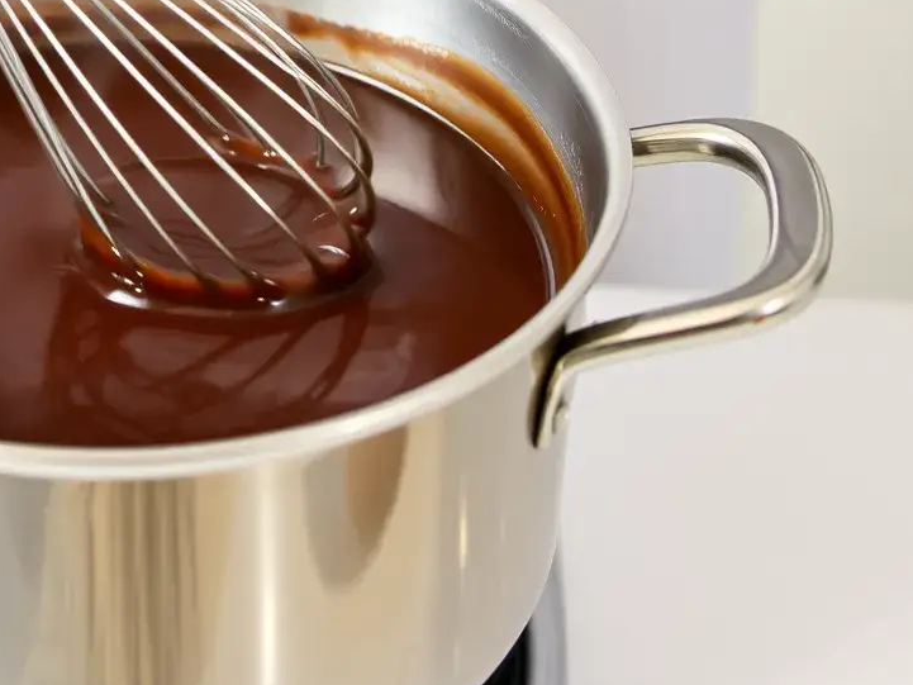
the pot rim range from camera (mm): 484
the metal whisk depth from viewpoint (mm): 694
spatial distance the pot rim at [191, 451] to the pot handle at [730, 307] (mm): 131
